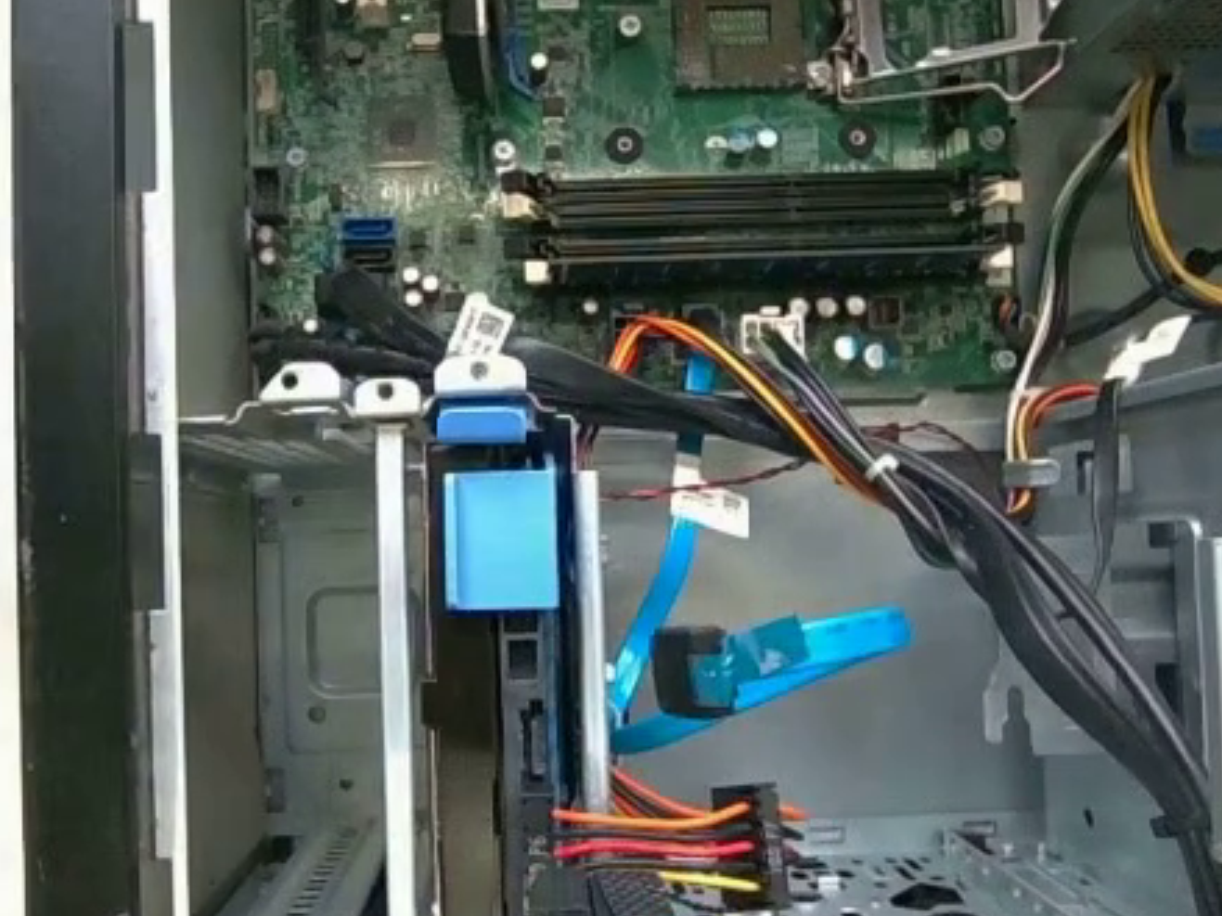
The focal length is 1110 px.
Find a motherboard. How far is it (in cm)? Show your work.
Location: (750, 68)
Endpoints: (251, 105), (1009, 105)
Span in the image = 1009 - 251 = 758 px
Actual span ≈ 24.1 cm
Depth = focal length × actual span / span in the image = 1110 × 24.1 / 758 = 35.3 cm
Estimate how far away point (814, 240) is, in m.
0.343
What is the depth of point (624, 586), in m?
0.362
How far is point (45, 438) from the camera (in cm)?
19.3
